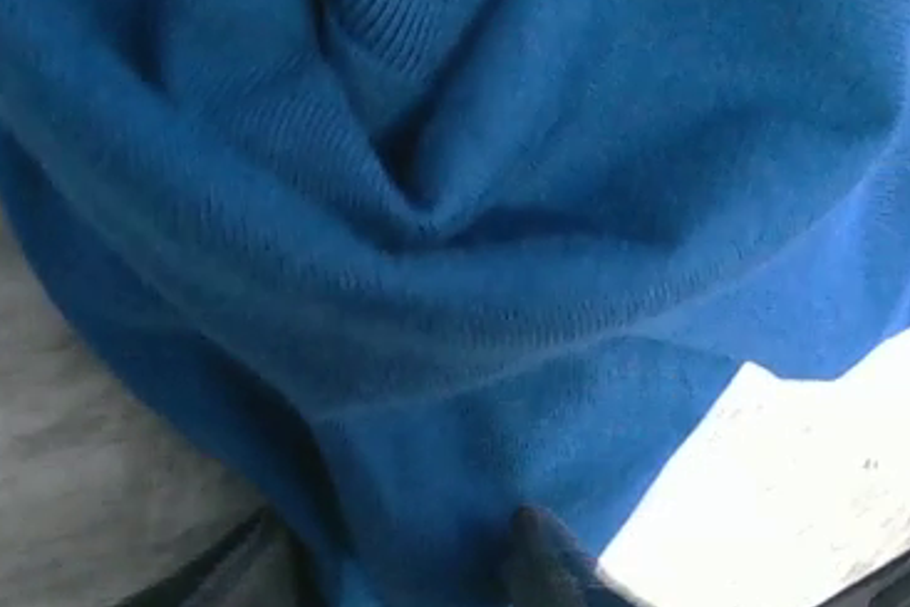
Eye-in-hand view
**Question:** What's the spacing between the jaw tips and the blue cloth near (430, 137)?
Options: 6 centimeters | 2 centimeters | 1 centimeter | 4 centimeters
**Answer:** 6 centimeters

